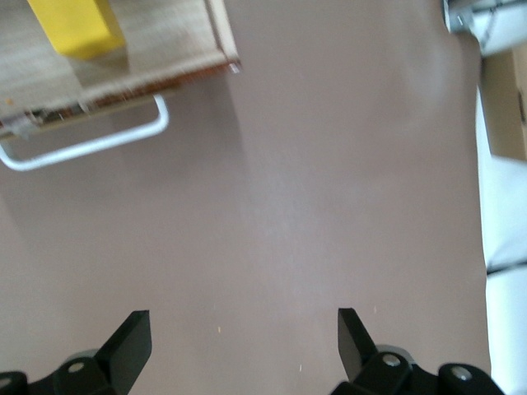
[request] Looking at the image, is the block at <78, 28> situated on the gripper's left or right?
[reply] left
[request] Sideways adjustment for the handle at <91, 144>? A rough figure will do.
[reply] left: 17 cm
[request] Determine the axial distance between the fingertips and the block at <78, 28>. A rough figure will do.
[reply] 12 cm
[request] Would the hand remain short of the handle at <91, 144> following a 40 cm forward move along its axis?
[reply] no
[request] Is the drawer at <157, 49> less than 22 cm from where the fingers end?
[reply] no
